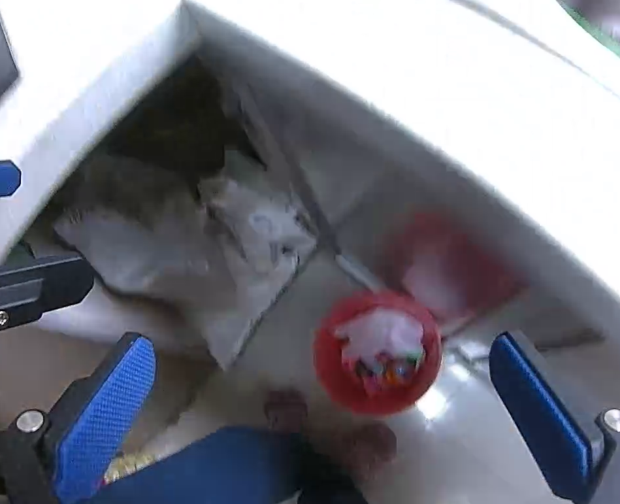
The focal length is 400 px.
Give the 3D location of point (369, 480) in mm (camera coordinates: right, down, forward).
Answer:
(128, 517, 781)

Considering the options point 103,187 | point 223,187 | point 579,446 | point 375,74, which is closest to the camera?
point 579,446

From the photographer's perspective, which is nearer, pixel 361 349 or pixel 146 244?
pixel 146 244

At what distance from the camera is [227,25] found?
204mm

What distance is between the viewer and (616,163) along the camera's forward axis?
13.1 cm

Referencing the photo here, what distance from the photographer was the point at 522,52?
0.155 m

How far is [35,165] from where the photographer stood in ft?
0.738

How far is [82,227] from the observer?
499 mm

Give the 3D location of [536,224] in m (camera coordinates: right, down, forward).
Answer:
(0.087, -0.009, 0.135)

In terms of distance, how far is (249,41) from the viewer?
0.651 feet

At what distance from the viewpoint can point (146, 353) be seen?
10.3 cm

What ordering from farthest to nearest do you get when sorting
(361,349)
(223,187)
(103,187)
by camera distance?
(361,349)
(223,187)
(103,187)

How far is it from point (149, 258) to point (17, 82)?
34.6 centimetres

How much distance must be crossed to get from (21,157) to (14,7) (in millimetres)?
304

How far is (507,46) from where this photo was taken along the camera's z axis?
0.157 metres

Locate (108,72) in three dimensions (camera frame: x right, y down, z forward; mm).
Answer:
(-139, -119, 224)

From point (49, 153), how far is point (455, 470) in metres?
0.912

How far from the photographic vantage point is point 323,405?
0.848m

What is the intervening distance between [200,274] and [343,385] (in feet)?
1.104

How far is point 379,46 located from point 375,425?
812mm

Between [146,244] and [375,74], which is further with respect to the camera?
[146,244]

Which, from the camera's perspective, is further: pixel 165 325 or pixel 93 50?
pixel 165 325

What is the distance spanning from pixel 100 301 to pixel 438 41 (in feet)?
1.780
